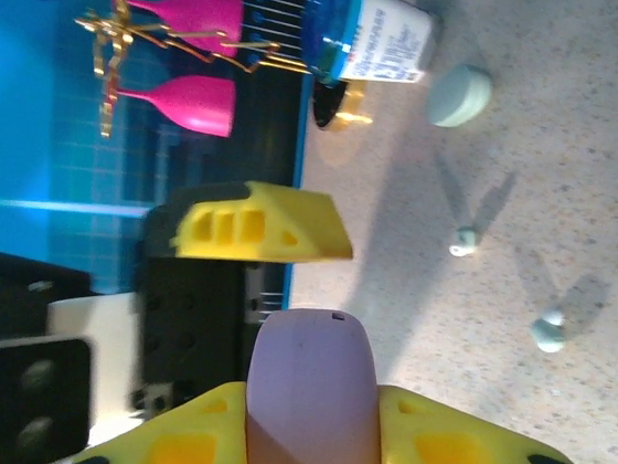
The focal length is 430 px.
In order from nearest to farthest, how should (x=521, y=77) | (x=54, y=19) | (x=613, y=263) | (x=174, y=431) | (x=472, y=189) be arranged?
(x=174, y=431) → (x=613, y=263) → (x=521, y=77) → (x=472, y=189) → (x=54, y=19)

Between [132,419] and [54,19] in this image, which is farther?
[54,19]

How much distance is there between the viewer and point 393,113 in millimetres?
480

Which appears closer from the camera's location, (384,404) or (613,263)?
(384,404)

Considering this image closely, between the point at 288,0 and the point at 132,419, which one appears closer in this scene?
the point at 132,419

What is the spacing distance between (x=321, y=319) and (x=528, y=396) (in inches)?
9.98

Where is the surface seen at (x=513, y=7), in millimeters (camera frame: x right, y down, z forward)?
(151, -166, 323)

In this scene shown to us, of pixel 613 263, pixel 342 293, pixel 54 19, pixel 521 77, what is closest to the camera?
pixel 613 263

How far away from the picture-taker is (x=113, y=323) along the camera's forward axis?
0.572ft

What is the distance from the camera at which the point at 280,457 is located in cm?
7.3

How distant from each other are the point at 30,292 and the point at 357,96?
48.0cm

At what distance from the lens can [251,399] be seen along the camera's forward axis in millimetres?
77

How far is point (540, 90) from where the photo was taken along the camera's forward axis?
294 mm

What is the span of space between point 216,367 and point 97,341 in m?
0.048

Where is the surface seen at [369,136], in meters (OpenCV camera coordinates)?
(0.073, -0.116, 0.531)

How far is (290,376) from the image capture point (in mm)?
78

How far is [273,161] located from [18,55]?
1.425 feet

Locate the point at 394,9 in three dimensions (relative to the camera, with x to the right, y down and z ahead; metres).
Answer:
(0.074, -0.192, 0.379)

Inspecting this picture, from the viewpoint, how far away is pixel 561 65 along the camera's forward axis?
280mm

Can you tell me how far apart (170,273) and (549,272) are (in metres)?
0.234

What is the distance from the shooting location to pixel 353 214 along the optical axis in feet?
1.823

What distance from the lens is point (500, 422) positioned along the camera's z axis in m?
0.301

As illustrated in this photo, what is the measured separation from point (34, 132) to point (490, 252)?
701 millimetres
